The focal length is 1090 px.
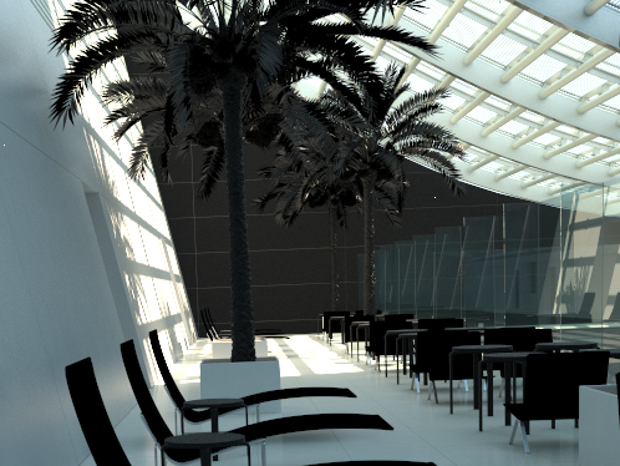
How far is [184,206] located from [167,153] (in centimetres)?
1760

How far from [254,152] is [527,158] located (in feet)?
33.5

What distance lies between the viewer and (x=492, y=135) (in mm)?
32705

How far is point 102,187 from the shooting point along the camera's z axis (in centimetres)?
1873

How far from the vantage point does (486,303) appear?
19329 mm

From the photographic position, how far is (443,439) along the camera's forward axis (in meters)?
10.6

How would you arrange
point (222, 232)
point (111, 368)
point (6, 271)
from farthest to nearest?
1. point (222, 232)
2. point (111, 368)
3. point (6, 271)

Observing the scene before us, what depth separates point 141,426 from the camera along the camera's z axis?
1234 centimetres

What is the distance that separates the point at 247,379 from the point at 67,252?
2.71 m

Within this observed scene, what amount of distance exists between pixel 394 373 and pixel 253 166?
20486mm

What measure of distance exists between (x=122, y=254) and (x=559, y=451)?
10957 mm

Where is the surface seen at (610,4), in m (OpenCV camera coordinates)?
(5.22, -3.89, 20.67)

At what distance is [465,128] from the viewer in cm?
3265

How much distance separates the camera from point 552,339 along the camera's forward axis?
47.7 ft

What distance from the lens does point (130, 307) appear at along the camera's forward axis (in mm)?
17795

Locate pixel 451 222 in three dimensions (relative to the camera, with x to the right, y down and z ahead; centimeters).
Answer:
(489, -29, 3916)

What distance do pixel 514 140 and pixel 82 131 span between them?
17.6 metres

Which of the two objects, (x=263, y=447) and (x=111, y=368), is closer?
(x=263, y=447)

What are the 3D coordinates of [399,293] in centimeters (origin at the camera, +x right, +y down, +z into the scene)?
(223, 154, 2782)

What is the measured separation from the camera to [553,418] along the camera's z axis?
31.7 ft

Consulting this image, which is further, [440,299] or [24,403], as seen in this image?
[440,299]

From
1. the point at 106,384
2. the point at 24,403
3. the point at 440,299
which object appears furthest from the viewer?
the point at 440,299
